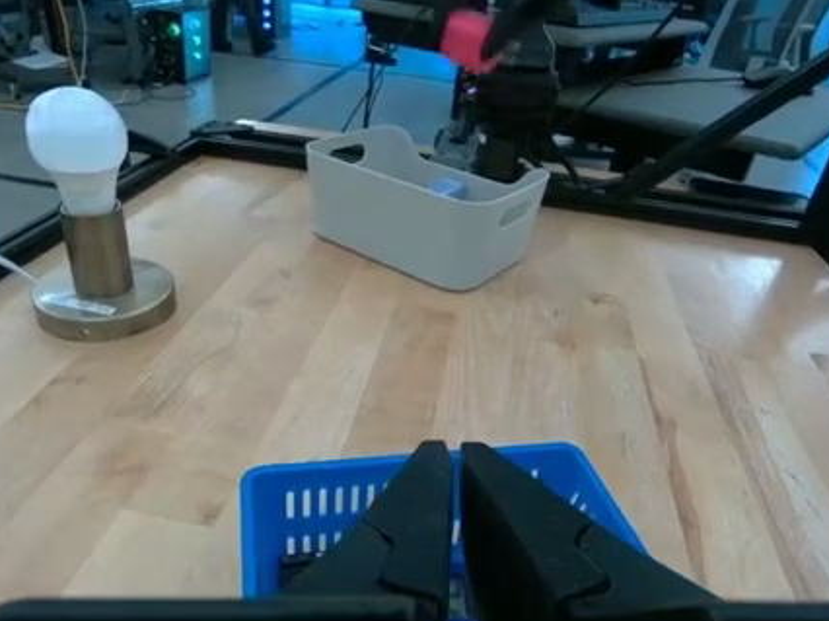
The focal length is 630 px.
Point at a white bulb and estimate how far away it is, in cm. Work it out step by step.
Location: (72, 123)
Edge pixels: (75, 88), (75, 215)
Span in pixels = 215 − 88 = 127 px
True span ≈ 7.8 cm
Distance = focal length × true span / span in pixels = 630 × 7.8 / 127 = 38.7 cm
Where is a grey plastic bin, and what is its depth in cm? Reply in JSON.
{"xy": [450, 240], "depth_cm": 51.0}
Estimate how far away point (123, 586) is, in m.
0.28
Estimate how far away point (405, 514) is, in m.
0.08
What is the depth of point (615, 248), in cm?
65.6
